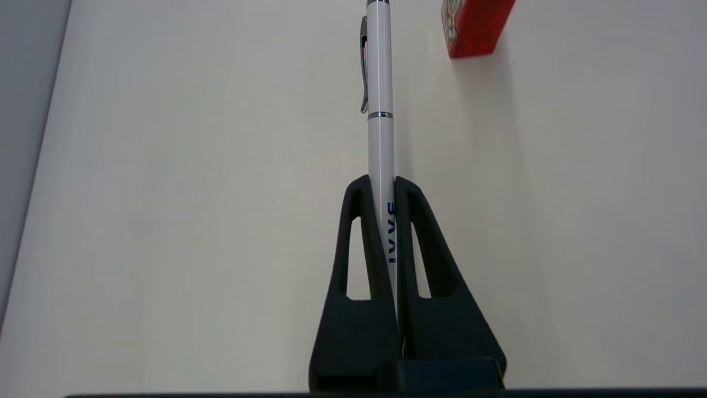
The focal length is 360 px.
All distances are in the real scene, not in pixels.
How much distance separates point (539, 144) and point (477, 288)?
11.3 cm

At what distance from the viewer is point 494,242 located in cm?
24.3

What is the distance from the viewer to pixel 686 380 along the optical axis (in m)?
0.214

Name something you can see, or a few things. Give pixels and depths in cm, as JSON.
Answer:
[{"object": "pen", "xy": [380, 83], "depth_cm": 11.9}]

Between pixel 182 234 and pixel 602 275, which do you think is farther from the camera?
pixel 182 234

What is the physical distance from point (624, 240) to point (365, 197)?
0.218 m

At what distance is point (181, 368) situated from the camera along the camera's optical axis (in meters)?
0.244

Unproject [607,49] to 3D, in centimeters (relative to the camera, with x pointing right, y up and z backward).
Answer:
(18.9, 11.7, -26.8)

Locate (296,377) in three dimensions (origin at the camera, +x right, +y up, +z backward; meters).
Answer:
(-0.042, -0.115, -0.236)

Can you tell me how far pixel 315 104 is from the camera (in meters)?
0.281

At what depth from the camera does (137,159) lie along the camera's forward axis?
11.23 inches

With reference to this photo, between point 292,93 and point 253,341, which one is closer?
point 253,341

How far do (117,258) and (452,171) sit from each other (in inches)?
10.20

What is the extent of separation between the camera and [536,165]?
0.253 meters

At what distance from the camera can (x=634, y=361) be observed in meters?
0.219

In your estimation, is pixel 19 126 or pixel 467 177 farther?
pixel 19 126

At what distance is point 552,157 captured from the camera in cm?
25.3
